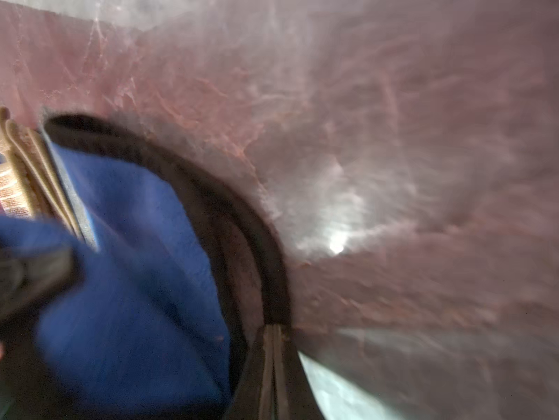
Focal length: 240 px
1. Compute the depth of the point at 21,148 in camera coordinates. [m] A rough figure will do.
about 0.20 m
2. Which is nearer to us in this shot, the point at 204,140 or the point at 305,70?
the point at 305,70
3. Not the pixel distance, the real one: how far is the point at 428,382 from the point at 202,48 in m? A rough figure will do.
about 0.12 m
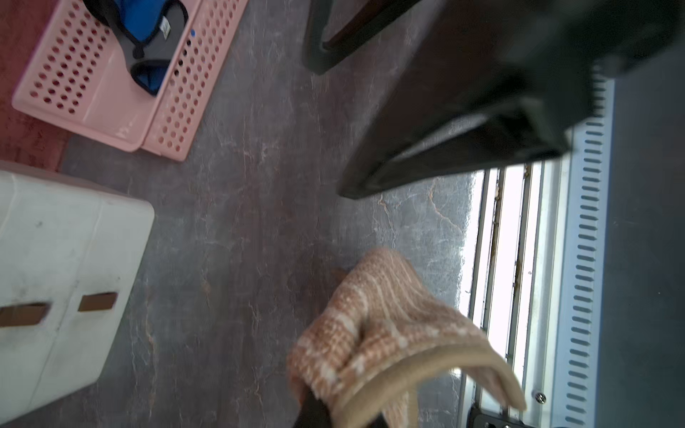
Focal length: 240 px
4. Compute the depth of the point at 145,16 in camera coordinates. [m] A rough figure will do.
about 0.42 m
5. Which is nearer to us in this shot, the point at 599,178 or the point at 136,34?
the point at 599,178
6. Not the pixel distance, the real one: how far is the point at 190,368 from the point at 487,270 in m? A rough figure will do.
about 0.42 m
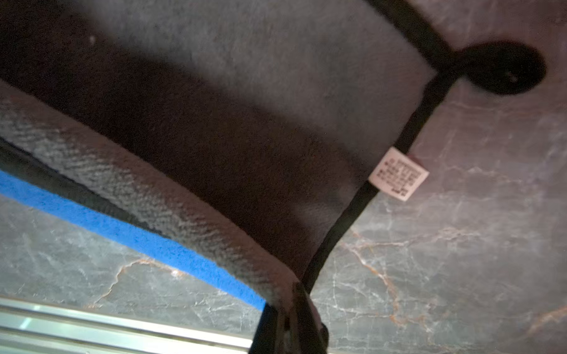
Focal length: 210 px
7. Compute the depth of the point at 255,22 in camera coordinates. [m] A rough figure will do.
about 0.10 m
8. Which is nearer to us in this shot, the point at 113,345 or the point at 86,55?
the point at 86,55
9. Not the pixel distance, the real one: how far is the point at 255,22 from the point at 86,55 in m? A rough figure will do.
about 0.09 m
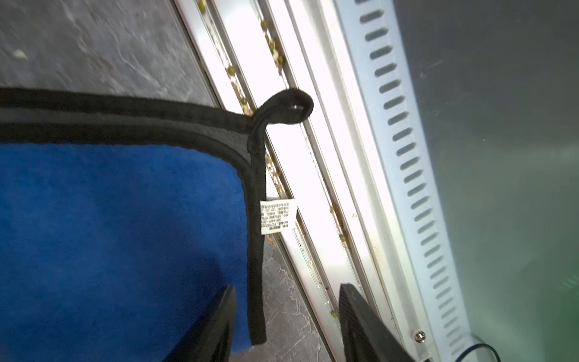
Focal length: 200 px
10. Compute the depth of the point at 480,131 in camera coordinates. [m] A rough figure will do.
about 0.17 m
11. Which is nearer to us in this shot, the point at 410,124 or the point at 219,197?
the point at 219,197
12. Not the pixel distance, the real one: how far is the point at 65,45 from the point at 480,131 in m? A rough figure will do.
about 0.28 m
